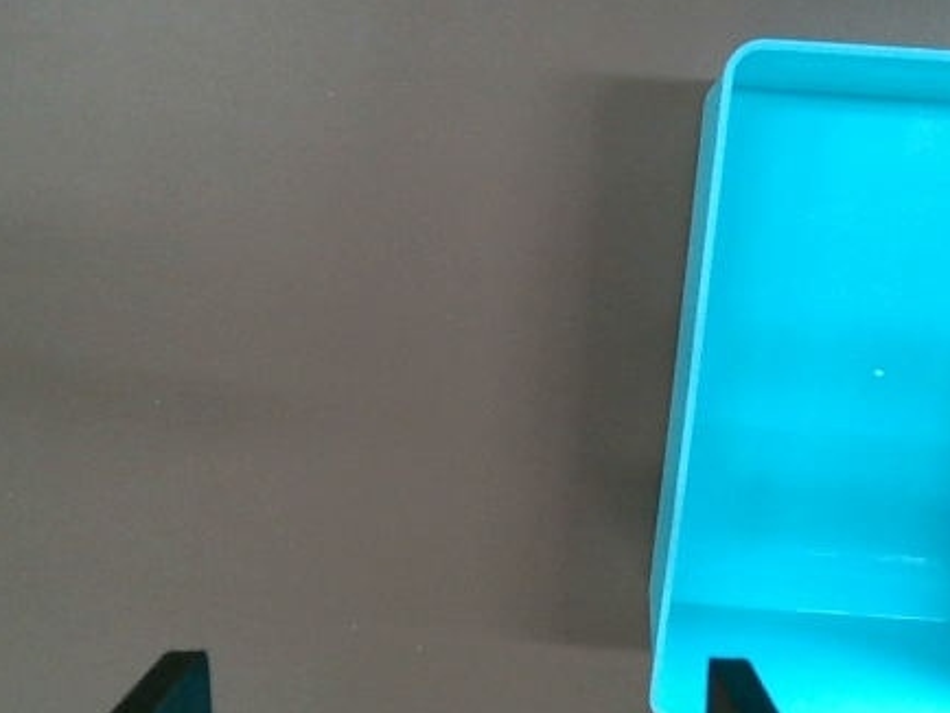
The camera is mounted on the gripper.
Q: Measured only along the gripper's pointing direction, how far away from the fingertips is the turquoise bin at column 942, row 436? Roughly is fine. Reply in plain English.
A: About 12 inches along the axis.
Q: How far do the fingertips need to slide left or right to match up with the turquoise bin? Roughly is fine. Reply in plain English.
A: Around 10 inches right.
